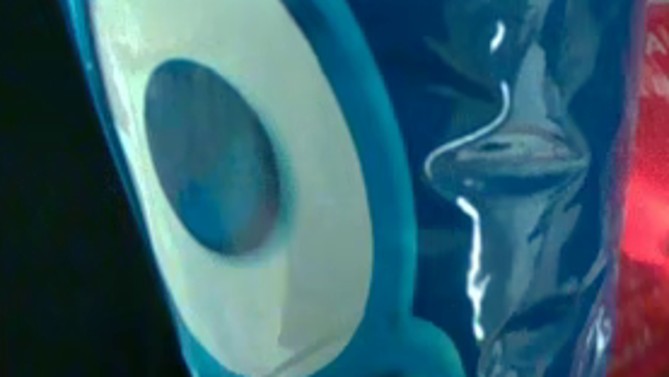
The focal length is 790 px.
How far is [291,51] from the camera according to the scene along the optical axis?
5.4cm

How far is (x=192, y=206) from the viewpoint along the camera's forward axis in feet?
0.20

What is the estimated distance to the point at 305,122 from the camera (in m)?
0.06

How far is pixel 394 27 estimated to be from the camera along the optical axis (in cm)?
5.4

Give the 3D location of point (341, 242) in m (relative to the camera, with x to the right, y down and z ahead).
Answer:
(0.001, 0.004, 0.056)

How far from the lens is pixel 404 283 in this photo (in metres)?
0.06

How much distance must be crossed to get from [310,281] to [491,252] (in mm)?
13

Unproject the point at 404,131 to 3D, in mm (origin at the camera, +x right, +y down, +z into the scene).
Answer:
(5, -4, 55)

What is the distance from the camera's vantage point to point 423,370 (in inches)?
2.23

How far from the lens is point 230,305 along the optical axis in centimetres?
6.0

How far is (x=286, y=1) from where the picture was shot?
0.176 ft

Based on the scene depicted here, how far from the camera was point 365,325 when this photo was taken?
2.23 inches

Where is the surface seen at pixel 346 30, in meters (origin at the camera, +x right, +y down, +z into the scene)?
(0.001, -0.011, 0.054)
